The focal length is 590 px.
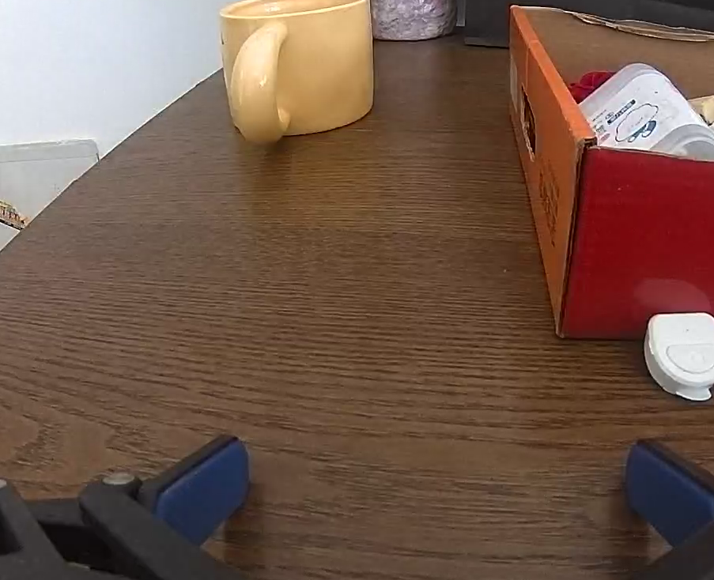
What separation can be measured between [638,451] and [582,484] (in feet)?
0.088

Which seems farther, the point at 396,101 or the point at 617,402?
the point at 396,101

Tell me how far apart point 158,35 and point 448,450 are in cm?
72.9

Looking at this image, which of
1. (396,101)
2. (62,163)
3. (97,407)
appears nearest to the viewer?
(97,407)

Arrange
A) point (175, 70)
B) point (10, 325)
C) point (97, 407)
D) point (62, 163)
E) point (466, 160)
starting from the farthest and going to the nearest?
point (62, 163) → point (175, 70) → point (466, 160) → point (10, 325) → point (97, 407)

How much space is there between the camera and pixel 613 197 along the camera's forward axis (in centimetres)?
15.1

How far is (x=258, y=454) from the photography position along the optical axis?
16.4cm

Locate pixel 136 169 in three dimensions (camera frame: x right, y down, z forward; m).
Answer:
(-0.134, -0.072, 0.333)

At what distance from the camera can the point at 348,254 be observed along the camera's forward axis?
241 mm

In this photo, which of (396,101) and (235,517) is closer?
(235,517)

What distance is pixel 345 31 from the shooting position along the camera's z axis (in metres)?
0.322

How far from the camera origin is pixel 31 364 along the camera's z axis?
0.202m

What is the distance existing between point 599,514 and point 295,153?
0.256m

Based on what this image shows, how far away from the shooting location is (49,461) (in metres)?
0.165

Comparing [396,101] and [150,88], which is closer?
[396,101]

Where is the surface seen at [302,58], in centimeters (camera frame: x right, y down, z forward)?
(-3.4, -13.1, 31.7)

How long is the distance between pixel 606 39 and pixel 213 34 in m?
0.527

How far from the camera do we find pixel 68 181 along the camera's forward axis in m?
0.878

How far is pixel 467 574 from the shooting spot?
12.8 centimetres

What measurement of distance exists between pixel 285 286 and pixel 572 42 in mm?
240

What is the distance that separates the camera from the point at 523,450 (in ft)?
0.510

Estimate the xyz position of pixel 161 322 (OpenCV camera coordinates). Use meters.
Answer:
(-0.075, 0.012, 0.217)

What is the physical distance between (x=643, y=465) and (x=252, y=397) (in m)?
0.116
